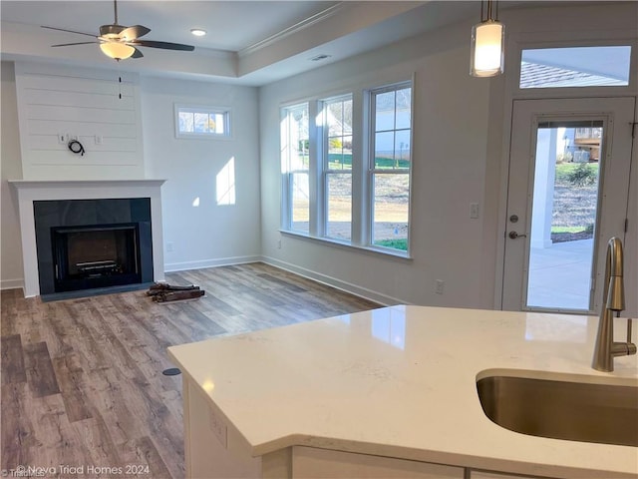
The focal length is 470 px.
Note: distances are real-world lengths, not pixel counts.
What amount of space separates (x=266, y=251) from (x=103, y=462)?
5.05 metres

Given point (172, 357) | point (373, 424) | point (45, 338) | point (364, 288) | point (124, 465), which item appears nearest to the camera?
point (373, 424)

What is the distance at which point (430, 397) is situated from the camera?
1137 millimetres

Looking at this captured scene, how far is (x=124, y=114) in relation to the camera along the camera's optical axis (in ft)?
19.6

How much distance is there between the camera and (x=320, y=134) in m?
5.89

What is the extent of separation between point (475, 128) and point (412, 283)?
1593 millimetres

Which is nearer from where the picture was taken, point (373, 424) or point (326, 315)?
point (373, 424)

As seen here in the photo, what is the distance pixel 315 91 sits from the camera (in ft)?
18.9

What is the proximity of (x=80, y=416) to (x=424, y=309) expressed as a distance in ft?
7.07

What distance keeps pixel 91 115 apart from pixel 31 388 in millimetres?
3818

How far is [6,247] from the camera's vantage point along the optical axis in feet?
18.6

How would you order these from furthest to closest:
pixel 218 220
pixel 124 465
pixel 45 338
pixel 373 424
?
pixel 218 220
pixel 45 338
pixel 124 465
pixel 373 424

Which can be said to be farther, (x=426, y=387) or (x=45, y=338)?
(x=45, y=338)

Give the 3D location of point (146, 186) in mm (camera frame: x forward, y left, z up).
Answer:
(5895, 2189, 675)

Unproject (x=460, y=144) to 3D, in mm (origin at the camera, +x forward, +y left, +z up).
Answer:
(4004, -1213, 818)

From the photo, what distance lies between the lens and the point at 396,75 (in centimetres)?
458

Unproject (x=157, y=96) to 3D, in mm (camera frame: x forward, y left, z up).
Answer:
(6242, 2171, 1917)

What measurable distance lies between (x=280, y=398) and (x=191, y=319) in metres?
3.62

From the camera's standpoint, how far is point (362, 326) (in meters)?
1.64

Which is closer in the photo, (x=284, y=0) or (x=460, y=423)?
(x=460, y=423)

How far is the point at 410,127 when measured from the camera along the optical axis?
179 inches

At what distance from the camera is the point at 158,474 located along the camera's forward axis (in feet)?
7.30

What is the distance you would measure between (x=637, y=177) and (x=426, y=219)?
1675 millimetres
